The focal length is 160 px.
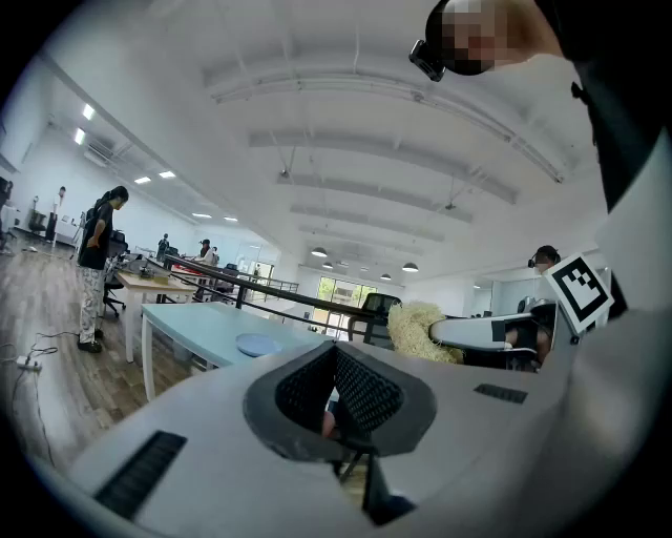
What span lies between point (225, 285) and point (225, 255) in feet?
7.40

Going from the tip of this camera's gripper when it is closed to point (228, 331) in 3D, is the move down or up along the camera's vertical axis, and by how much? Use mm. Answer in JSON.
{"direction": "down", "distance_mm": 354}

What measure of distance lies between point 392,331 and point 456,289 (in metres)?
5.37

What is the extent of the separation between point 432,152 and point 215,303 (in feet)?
12.53

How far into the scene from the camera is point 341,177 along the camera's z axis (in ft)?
11.79

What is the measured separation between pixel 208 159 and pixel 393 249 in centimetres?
619.4

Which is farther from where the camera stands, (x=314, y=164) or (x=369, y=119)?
(x=314, y=164)

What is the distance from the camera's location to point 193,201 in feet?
14.80

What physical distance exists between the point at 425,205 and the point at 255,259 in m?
5.69

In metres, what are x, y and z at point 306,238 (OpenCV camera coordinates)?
(-1.211, -1.058, 6.674)

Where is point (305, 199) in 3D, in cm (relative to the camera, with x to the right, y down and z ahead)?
(-92.1, -200.6, 474.0)

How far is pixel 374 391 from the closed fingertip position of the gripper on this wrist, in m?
0.05

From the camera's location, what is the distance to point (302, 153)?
9.712ft

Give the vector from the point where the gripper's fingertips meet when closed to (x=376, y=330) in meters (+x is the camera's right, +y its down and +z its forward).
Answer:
(0.328, 0.488, 1.062)

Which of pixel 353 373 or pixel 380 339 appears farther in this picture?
pixel 380 339

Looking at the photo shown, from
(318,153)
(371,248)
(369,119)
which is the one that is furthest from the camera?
(371,248)

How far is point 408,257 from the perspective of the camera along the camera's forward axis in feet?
20.66

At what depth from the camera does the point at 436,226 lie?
170.69 inches

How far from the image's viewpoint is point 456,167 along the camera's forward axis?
224.4 cm

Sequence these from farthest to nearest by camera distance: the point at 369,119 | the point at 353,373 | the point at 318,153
the point at 318,153 → the point at 369,119 → the point at 353,373

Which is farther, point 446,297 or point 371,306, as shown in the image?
point 446,297

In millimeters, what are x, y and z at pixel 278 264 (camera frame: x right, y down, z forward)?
(-2002, 64, 5511)

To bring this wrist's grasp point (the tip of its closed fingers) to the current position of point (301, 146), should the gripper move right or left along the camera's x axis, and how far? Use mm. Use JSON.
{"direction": "left", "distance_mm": 626}

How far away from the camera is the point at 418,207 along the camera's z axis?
3633 mm

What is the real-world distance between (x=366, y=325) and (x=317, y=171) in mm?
3669

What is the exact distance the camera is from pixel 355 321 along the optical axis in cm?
118.6

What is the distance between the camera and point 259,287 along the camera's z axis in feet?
5.15
